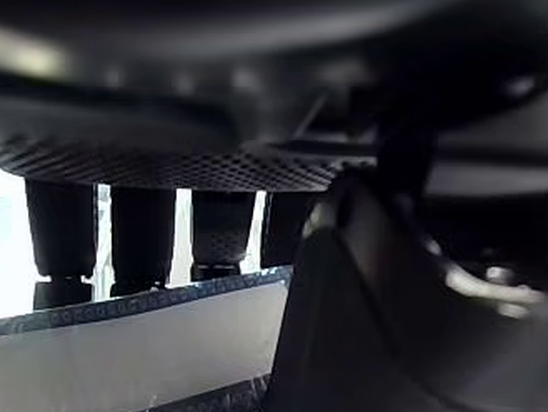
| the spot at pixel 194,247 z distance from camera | 12 cm |
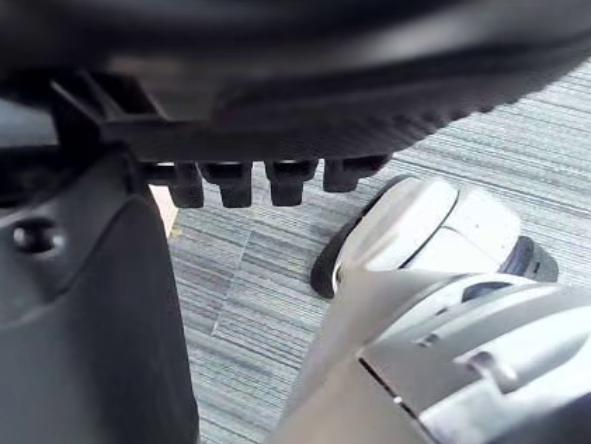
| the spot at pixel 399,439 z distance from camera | 10 cm |
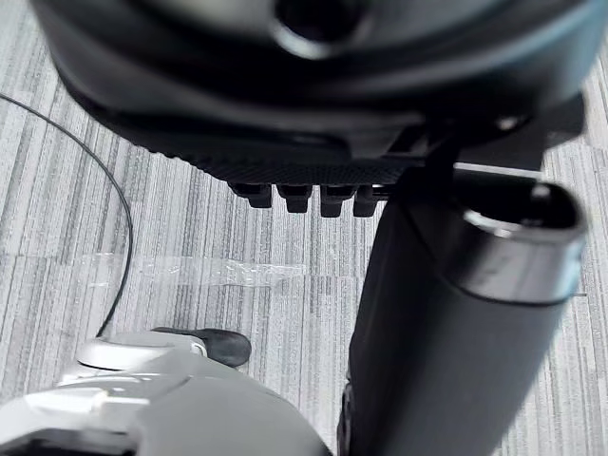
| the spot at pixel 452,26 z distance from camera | 4 cm |
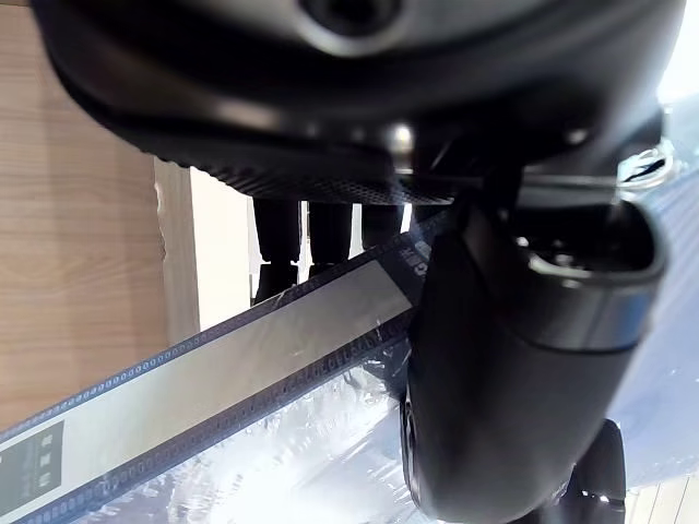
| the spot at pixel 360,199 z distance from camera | 7 cm |
